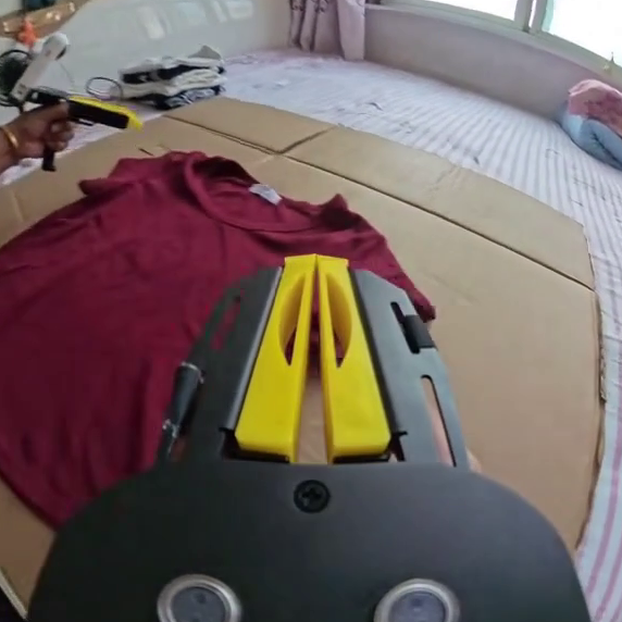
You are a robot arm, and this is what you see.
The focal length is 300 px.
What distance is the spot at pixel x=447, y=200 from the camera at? 0.500m
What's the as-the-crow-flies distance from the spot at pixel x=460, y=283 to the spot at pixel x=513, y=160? 0.661m
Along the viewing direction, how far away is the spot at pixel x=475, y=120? 0.927m
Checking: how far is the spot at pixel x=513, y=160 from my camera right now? 0.709m
